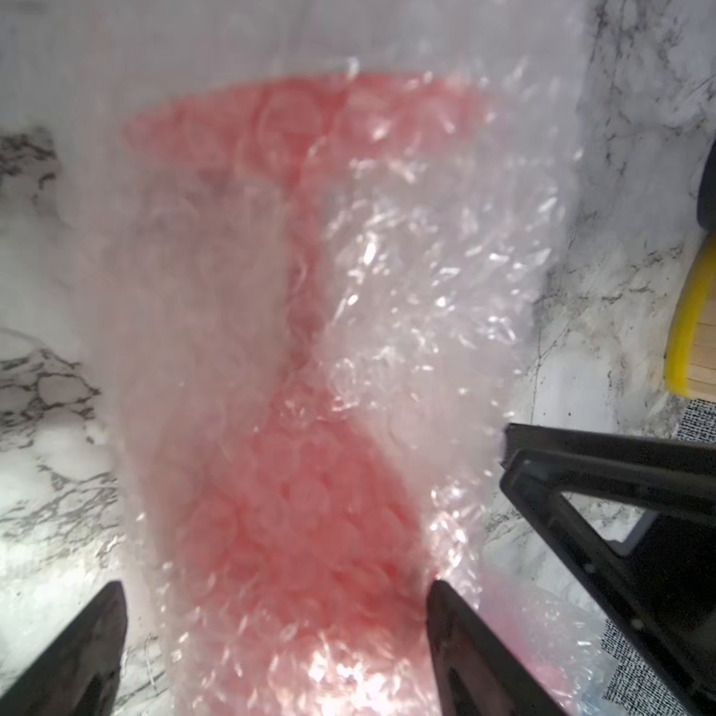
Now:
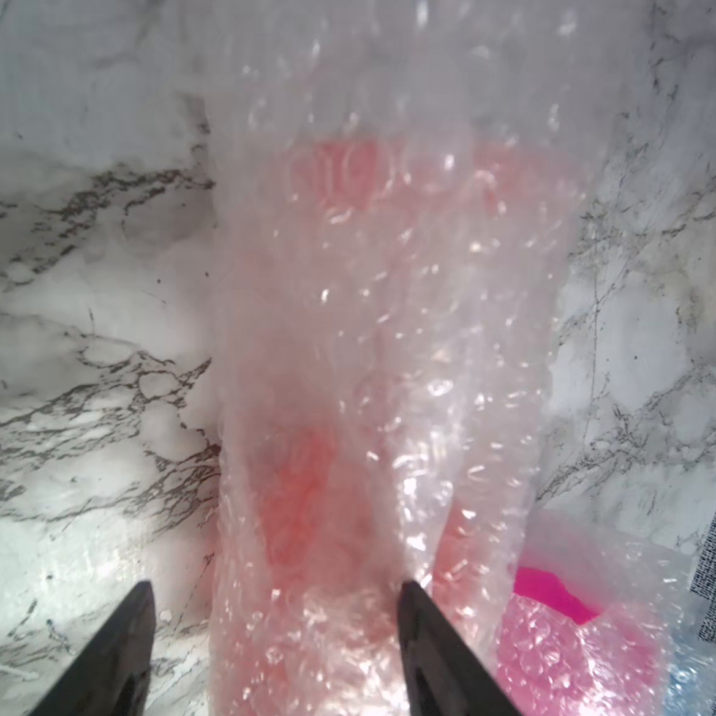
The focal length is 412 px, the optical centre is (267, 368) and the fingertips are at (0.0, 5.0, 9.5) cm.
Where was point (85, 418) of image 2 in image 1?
out of view
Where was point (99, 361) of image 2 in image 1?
out of view
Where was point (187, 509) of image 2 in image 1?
[86, 536]
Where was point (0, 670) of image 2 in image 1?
out of view
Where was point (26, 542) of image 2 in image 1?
out of view
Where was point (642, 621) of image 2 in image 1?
[559, 689]
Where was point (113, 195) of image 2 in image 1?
[25, 162]
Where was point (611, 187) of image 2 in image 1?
[562, 246]
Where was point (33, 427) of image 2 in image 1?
out of view
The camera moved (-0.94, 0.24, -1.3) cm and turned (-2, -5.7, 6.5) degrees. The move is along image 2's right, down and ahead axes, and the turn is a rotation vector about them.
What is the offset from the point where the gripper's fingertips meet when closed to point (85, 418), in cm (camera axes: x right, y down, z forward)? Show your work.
Same point in image 1: out of view, so can't triangulate
Depth ≈ 12.5 cm
Right of the camera = (x - centre x) · depth / focal length = (85 - 267) · 12.5 / 412 = -5.5 cm
Down from the camera = (y - centre y) · depth / focal length = (418 - 368) · 12.5 / 412 = 1.5 cm
From the fingertips = (right, down, depth) - fingertips = (-5.5, 1.5, 12.5) - (0.0, 5.0, 9.5) = (-5.5, -3.5, 3.0) cm
Is that point where the fingertips would close? no
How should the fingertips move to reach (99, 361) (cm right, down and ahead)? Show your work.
Same point in image 1: out of view, so can't triangulate
Depth ≈ 12.3 cm
Right of the camera = (x - centre x) · depth / focal length = (99 - 267) · 12.3 / 412 = -5.0 cm
Down from the camera = (y - centre y) · depth / focal length = (361 - 368) · 12.3 / 412 = -0.2 cm
From the fingertips = (right, down, depth) - fingertips = (-5.0, -0.2, 12.3) - (0.0, 5.0, 9.5) = (-5.0, -5.2, 2.8) cm
Is that point where the fingertips would close? no
